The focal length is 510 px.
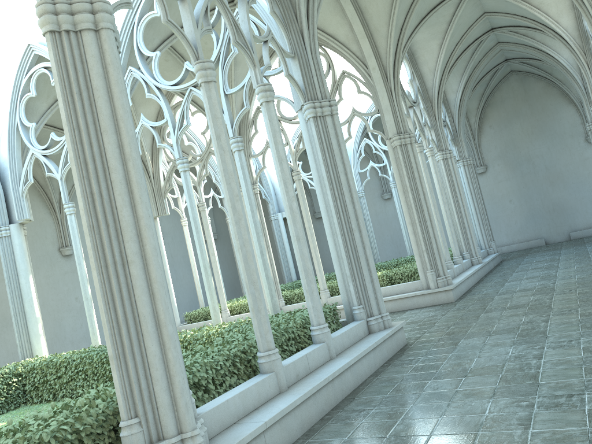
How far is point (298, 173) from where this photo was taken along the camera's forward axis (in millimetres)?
13712

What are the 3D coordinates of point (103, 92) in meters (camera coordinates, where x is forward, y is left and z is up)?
(4.05, 1.52, 1.02)

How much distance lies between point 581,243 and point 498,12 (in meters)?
9.02

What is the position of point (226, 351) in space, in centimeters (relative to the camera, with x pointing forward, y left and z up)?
(547, 74, -138)

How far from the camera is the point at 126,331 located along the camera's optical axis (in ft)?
12.6

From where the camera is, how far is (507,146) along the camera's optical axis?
22965 millimetres

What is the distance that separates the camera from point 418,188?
12.1 meters

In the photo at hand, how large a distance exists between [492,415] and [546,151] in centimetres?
2063

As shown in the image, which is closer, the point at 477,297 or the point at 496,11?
the point at 477,297

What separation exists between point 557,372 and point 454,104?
1562 centimetres

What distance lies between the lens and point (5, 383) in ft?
33.9

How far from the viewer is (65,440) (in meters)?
3.75

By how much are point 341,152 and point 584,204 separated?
1770 cm

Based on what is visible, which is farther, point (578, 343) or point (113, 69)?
point (578, 343)

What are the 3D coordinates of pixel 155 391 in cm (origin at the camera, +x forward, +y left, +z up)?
(384, 106, -127)

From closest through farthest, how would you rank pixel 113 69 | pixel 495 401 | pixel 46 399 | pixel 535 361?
pixel 113 69 < pixel 495 401 < pixel 535 361 < pixel 46 399

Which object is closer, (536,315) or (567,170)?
(536,315)

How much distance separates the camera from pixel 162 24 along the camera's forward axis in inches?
428

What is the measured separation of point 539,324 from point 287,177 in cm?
421

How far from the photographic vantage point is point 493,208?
2335 centimetres

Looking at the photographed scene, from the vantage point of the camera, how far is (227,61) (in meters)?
9.06

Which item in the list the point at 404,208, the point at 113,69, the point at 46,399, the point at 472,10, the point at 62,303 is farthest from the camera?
the point at 62,303

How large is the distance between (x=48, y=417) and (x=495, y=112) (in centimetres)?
2306
